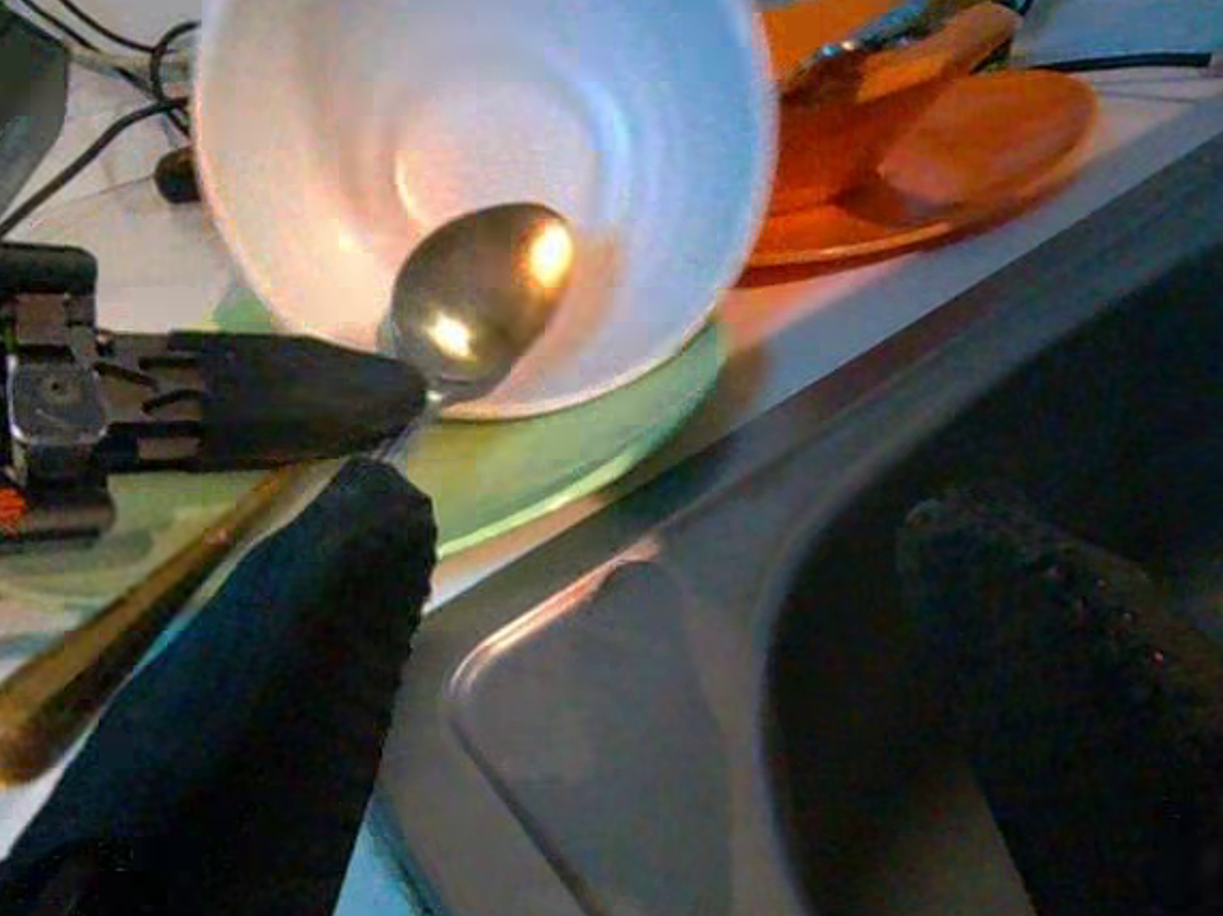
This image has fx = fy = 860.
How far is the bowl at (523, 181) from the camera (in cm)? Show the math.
Actual span ≈ 16.5 cm
Edges: (202, 181), (771, 181)
Span in pixels = 771 - 202 = 569 px
Depth = focal length · actual span / span in pixels = 860 · 16.5 / 569 = 24.9 cm
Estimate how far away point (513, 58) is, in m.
0.271
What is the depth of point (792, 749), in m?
0.161
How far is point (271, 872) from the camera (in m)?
0.065
